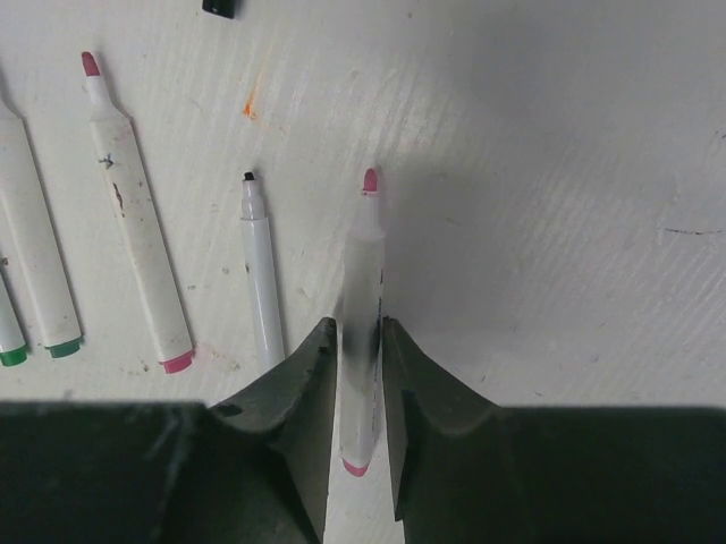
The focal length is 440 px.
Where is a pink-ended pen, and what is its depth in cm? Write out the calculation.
Position in the image: (119, 159)
Edges: (89, 53), (178, 371)
Apparent size = √((178 − 89)² + (371 − 53)²) = 330 px
Physical size ≈ 11.1 cm
Depth = focal length × physical size / apparent size = 440 × 11.1 / 330 = 14.8 cm
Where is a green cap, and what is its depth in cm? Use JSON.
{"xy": [14, 357], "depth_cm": 18.8}
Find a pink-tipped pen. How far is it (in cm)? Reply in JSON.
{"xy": [89, 62], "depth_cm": 13.7}
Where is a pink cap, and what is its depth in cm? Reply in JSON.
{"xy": [175, 365], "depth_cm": 16.6}
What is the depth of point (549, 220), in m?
0.128
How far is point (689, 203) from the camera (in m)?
0.119
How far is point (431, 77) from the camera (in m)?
0.122
